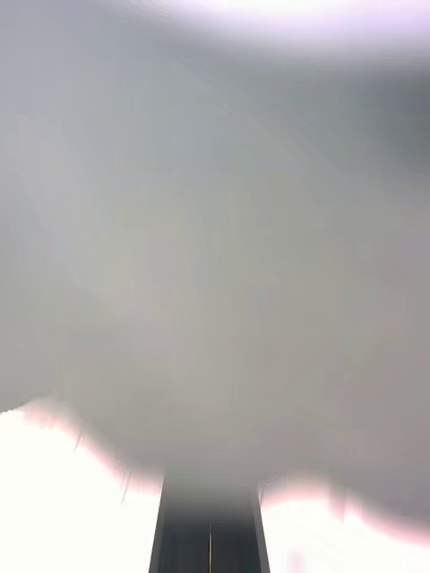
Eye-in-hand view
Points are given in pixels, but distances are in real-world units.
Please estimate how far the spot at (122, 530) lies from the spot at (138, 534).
1.3 centimetres.
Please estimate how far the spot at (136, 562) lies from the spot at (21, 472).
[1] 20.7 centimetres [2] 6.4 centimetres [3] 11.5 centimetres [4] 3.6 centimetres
3
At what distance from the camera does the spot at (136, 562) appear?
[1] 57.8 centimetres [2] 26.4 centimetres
2
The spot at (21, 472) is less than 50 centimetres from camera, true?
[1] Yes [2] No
1
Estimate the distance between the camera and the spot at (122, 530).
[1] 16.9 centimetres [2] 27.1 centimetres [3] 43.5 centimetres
2
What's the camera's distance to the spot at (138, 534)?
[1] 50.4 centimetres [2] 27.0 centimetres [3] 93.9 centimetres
2
